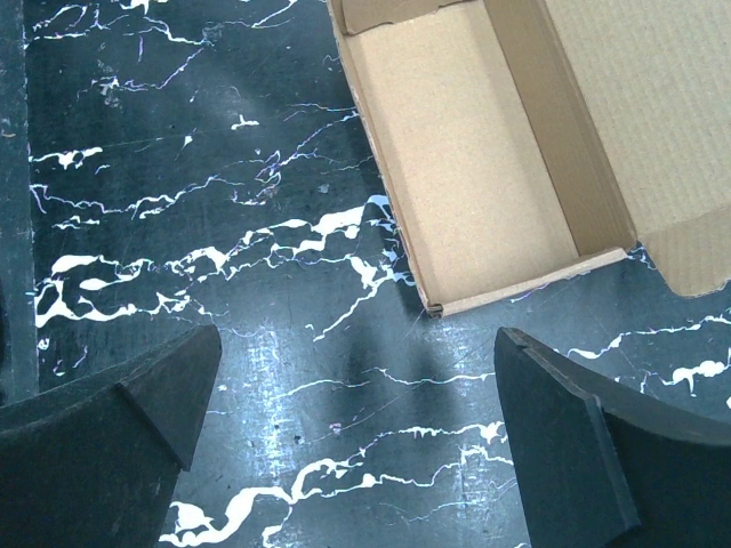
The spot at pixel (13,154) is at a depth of 31 centimeters.
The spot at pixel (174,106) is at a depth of 30 centimeters.
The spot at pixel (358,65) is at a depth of 30 centimeters.
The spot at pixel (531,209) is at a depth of 28 centimeters.
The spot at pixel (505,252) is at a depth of 27 centimeters.
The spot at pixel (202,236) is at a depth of 29 centimeters.
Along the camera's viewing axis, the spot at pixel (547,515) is 10 centimeters out.
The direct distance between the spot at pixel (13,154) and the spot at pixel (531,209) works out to 31 centimeters.
